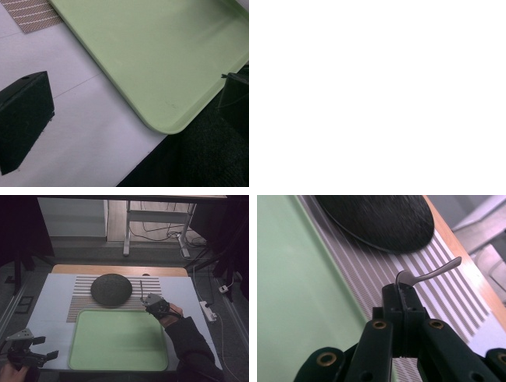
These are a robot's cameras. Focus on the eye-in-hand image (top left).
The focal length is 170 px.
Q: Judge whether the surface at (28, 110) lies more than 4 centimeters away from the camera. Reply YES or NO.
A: YES
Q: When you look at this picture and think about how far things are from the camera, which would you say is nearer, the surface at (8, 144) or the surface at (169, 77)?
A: The surface at (8, 144)
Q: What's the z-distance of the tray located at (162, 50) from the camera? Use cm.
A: 25 centimeters
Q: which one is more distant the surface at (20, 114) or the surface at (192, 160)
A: The surface at (192, 160)
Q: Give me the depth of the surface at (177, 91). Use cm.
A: 23 centimeters
